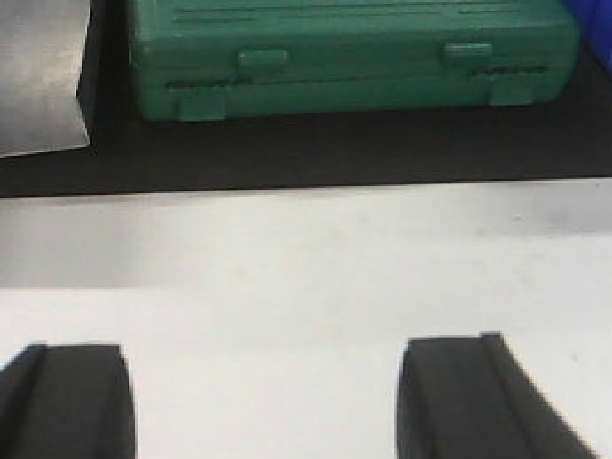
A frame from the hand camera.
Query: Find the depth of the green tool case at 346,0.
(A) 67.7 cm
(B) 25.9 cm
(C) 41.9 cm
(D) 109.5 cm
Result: (A)
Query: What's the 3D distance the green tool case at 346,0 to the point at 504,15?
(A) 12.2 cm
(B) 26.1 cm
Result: (A)
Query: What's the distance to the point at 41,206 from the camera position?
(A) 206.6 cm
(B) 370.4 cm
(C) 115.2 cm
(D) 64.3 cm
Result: (D)
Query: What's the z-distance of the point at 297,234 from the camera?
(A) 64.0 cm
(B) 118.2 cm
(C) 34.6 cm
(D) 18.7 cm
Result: (A)
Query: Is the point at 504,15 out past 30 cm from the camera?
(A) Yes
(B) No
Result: (A)
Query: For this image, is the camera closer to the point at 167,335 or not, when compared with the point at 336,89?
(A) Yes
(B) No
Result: (A)
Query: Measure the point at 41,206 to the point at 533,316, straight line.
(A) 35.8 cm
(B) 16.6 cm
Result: (A)
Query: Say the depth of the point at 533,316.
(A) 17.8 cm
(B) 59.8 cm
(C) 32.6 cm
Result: (B)
